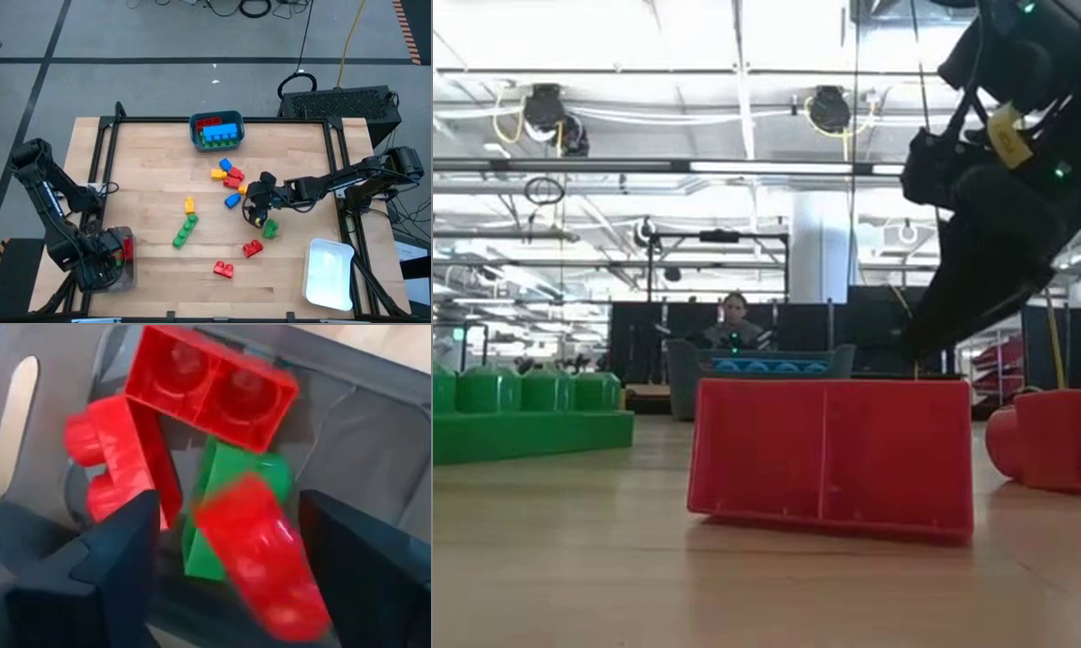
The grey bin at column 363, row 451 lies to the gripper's right.
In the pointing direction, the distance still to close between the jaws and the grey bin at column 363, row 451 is 8.6 centimeters.
